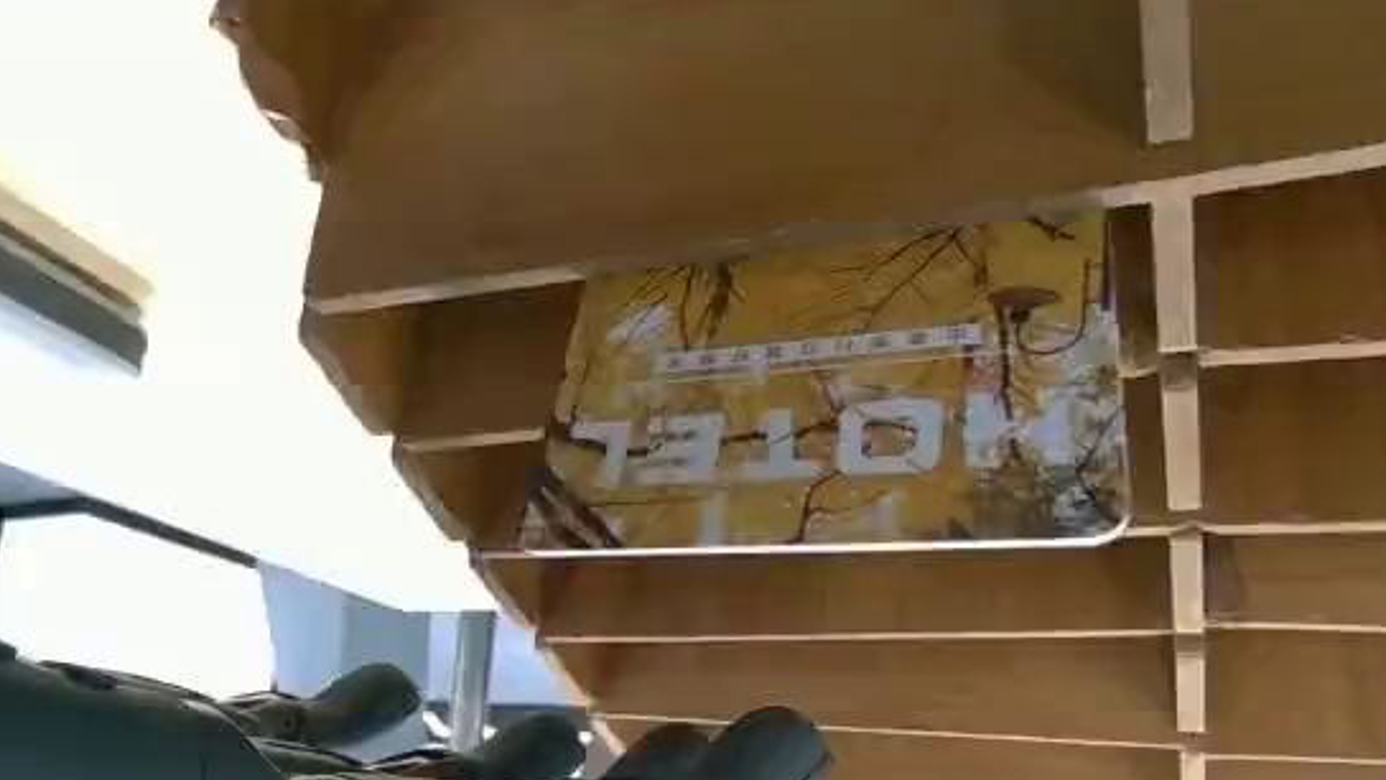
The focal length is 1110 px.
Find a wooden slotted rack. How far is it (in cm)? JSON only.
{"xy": [994, 85], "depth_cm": 10.5}
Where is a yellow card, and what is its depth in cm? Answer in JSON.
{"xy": [844, 391], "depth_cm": 10.0}
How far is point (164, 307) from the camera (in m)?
0.328
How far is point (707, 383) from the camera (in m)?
0.107
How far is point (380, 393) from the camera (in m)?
0.157
